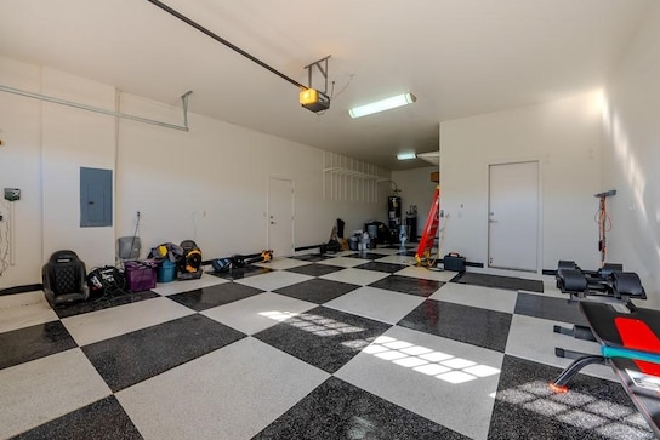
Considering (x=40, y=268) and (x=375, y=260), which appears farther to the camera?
(x=375, y=260)

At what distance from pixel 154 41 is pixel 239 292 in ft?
11.4

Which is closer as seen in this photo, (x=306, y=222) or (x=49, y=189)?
(x=49, y=189)

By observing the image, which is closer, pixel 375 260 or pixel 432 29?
pixel 432 29

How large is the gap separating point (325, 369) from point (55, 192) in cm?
454

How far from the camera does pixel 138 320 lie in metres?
2.98

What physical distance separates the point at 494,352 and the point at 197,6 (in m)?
4.27

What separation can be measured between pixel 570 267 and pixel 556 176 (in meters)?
2.34

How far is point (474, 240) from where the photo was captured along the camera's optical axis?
592 cm

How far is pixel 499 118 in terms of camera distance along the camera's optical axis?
18.4ft

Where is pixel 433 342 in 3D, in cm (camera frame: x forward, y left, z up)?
(258, -97, -115)

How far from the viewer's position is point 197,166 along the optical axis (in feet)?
17.9

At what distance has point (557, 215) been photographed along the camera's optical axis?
5168mm

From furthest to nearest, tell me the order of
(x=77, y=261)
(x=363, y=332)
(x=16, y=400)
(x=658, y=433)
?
1. (x=77, y=261)
2. (x=363, y=332)
3. (x=16, y=400)
4. (x=658, y=433)

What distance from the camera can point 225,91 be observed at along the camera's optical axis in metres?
4.41

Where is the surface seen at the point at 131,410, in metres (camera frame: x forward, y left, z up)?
(1.63, 1.23, -1.18)

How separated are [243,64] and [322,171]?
5.04m

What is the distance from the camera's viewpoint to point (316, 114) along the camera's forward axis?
218 inches

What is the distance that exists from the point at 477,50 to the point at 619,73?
2.15m

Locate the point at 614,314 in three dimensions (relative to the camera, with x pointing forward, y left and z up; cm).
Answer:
(210, -212, -70)

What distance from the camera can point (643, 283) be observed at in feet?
10.4

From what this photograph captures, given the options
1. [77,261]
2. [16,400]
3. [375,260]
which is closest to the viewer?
[16,400]

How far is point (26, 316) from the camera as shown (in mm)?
3063
